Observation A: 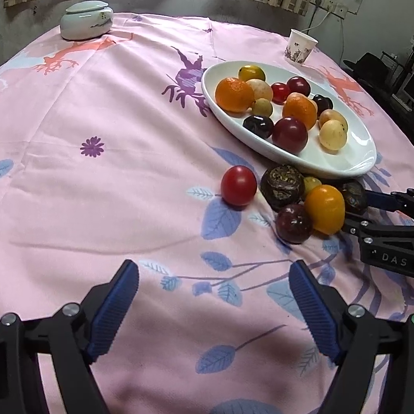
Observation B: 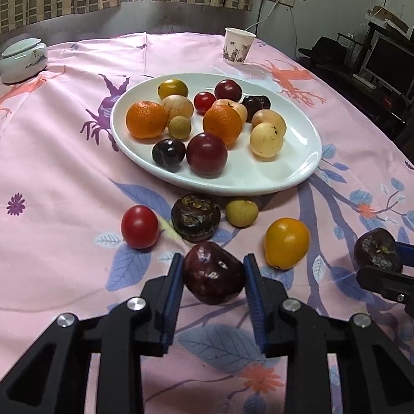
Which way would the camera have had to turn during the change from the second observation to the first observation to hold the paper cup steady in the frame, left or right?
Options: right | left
right

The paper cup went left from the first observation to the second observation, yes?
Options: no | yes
yes

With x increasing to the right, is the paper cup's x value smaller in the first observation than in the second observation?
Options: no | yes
no

